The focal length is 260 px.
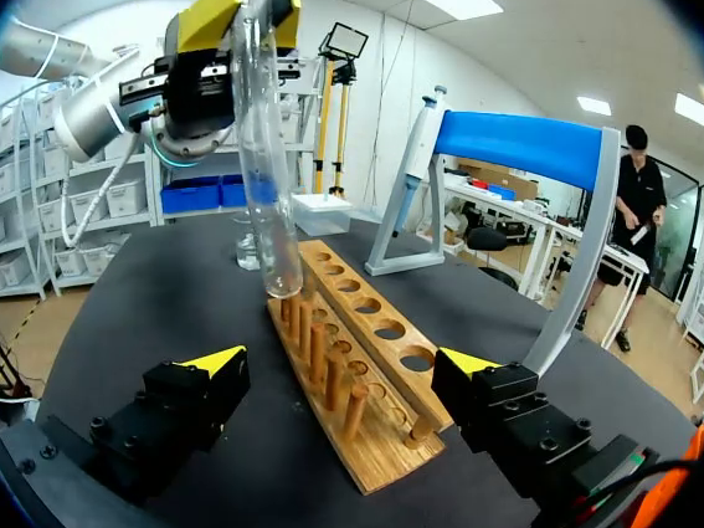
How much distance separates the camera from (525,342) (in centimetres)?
27.8

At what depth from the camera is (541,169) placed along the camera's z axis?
20.2 centimetres

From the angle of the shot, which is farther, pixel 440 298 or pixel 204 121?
pixel 440 298

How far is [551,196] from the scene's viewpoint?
14.884 feet

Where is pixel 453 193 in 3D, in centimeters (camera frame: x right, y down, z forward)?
(82.9, -57.0, 196.1)

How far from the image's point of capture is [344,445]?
15.2 centimetres

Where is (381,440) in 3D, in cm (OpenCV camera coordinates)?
(2.2, 12.7, 15.7)

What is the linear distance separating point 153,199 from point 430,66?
3168mm

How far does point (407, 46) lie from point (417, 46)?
0.521 ft

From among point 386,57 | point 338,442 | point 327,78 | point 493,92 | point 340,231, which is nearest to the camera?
point 338,442

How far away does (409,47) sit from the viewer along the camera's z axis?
7.128 ft

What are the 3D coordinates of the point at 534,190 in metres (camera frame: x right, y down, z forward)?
(2.514, -0.985, 2.855)

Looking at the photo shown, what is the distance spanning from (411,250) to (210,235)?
0.442 meters

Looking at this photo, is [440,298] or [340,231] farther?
[340,231]

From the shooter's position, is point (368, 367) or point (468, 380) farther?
point (368, 367)

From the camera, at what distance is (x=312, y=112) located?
1.913m

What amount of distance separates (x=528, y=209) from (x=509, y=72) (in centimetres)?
302.3

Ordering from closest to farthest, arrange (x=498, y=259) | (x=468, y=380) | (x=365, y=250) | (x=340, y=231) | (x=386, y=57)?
(x=468, y=380)
(x=365, y=250)
(x=340, y=231)
(x=386, y=57)
(x=498, y=259)

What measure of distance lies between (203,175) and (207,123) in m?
2.182

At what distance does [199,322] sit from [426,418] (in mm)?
269

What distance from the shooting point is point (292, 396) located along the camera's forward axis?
20.2cm

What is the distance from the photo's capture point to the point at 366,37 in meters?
1.298

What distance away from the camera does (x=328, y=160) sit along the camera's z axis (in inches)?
91.91
